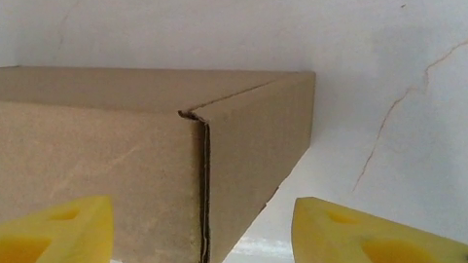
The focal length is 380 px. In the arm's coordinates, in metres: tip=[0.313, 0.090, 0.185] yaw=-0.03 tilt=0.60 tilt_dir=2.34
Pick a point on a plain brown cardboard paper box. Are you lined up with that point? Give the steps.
Plain brown cardboard paper box: at (190, 149)
Spot straight below the gripper: (309, 121)
Gap right in the picture ≈ -0.013 m
Gap up in the picture ≈ 0.010 m (measured parallel to the ground, though from here the point appears below the landing spot)
Picture right, in the arm's axes = (cos(yaw), sin(yaw)) = (cos(-0.03), sin(-0.03)) = (1.000, -0.030)
Picture up, in the arm's axes = (-sin(yaw), cos(yaw)) = (0.030, 1.000)
Move = gap right · picture right + gap up · picture up = -0.013 · (1.000, -0.030) + 0.010 · (0.030, 1.000) = (-0.013, 0.010) m
Target = tip + move = (0.313, 0.090) + (-0.013, 0.010) = (0.300, 0.100) m
Length of the move = √((-0.013)² + 0.010²) = 0.016 m
Lined up (within 0.02 m)? 0.016 < 0.02, so yes
